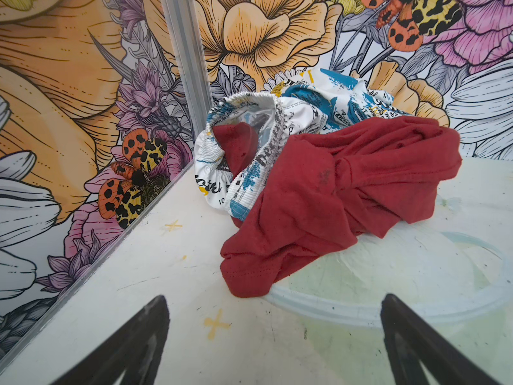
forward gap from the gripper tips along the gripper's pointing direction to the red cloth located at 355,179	0.103 m
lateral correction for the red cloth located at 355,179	right
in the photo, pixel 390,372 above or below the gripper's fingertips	below
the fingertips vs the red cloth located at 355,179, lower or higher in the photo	lower
